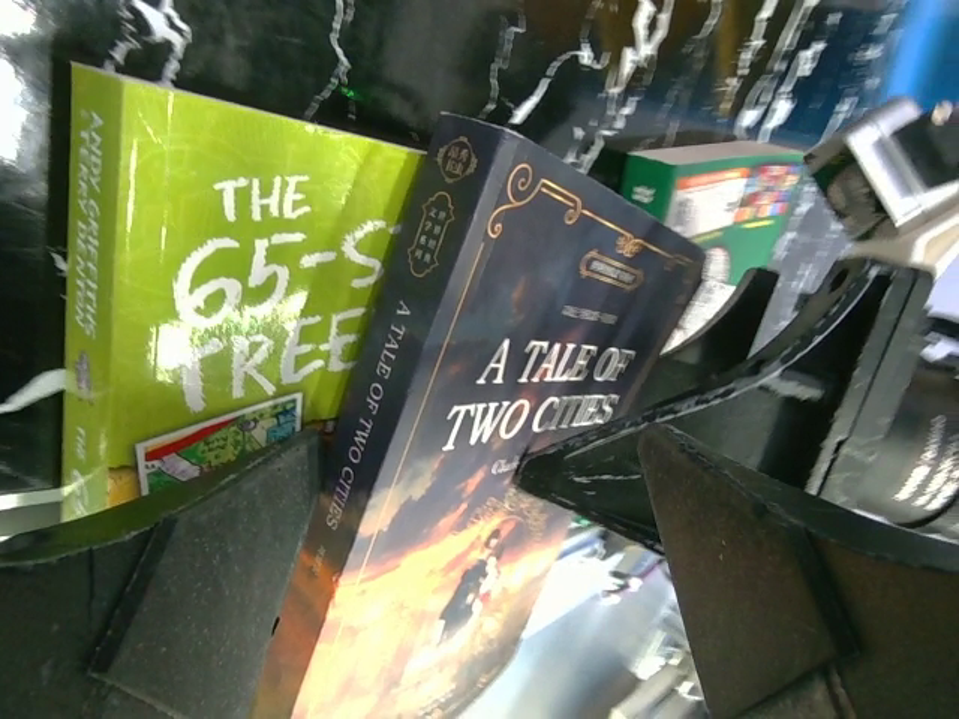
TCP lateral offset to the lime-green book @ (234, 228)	Left 4 centimetres.
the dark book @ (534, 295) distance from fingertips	4 centimetres.
